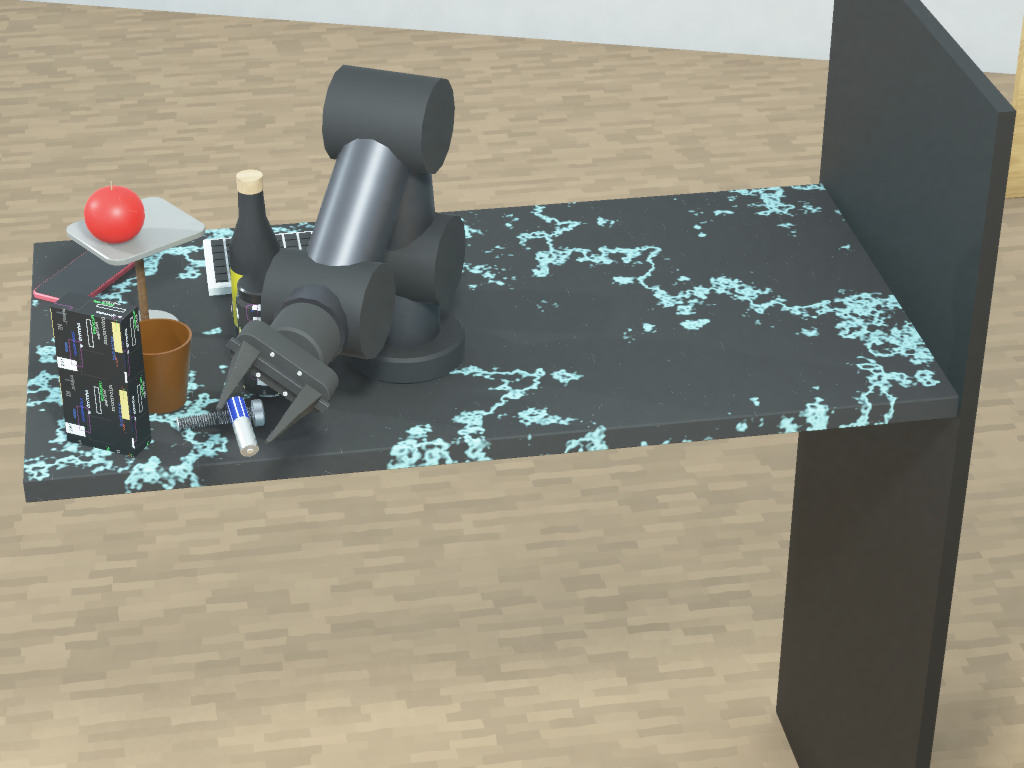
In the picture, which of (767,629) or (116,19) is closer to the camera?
(767,629)

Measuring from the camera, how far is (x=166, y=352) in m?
2.448

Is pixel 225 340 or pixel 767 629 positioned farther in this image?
pixel 767 629

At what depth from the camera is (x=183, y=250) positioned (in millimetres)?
2835

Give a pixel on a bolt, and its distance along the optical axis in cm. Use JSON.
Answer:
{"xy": [222, 417], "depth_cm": 245.7}

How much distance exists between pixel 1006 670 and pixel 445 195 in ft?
6.527

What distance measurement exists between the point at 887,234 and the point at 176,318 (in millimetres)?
890

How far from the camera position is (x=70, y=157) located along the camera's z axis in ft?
17.220

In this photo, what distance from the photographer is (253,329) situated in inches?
88.72

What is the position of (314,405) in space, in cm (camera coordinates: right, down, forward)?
(-20.4, 2.2, 225.4)

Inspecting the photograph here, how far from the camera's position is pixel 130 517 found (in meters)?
3.969

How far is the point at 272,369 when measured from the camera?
225.0cm

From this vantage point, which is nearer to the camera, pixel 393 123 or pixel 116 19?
pixel 393 123

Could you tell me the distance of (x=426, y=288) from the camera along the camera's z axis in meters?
2.489

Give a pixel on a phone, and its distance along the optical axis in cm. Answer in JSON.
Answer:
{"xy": [81, 278], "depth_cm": 275.4}

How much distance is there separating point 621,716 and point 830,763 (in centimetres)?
41.0

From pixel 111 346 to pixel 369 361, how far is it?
0.330m

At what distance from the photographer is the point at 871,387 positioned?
8.355 feet

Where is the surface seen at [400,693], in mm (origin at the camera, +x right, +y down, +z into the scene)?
(-181, 503, 3546)
